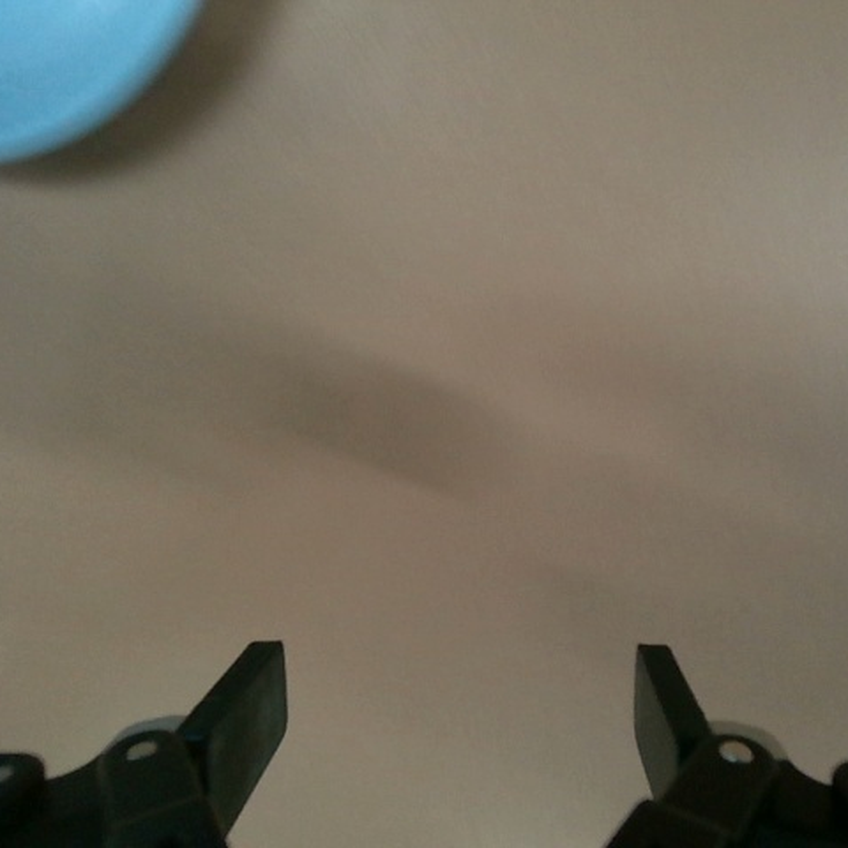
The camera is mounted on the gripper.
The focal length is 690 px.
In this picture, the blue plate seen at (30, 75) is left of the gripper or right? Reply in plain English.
Left.

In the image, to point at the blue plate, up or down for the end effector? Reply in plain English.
Move the hand up.

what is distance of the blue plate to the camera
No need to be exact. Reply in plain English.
20cm from the camera.

